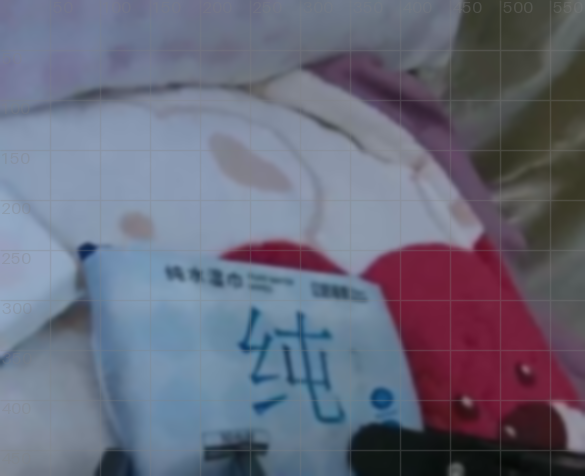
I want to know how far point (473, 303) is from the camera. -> Roughly 28.2 cm from the viewpoint.
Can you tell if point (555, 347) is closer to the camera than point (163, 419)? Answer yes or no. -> no
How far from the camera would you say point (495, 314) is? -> About 28.4 cm from the camera.
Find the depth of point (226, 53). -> 25.6 cm, roughly.
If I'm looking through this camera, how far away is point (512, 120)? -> Looks like 66.0 cm.
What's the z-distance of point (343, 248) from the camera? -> About 26.6 cm.
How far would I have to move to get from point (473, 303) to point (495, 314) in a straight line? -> About 1.4 cm apart.
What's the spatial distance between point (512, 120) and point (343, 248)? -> I get 47.5 cm.
